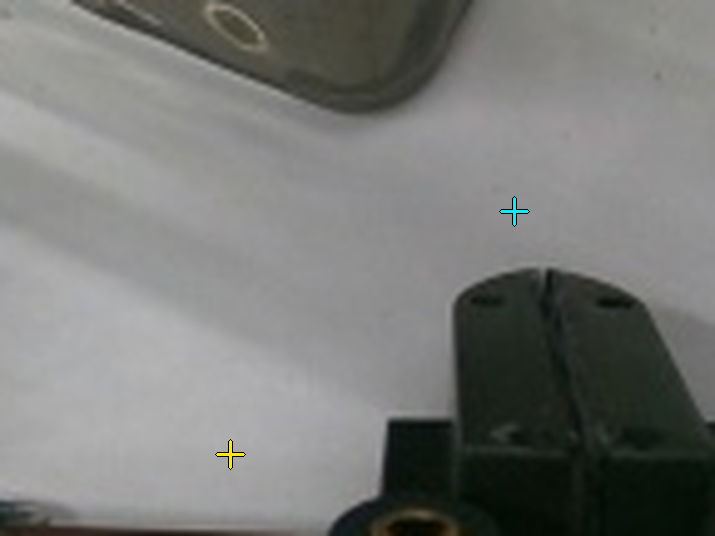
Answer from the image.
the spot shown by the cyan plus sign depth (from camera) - 12.4 centimeters
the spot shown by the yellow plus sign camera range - 11.7 centimeters
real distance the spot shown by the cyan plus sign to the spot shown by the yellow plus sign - 4.2 centimeters
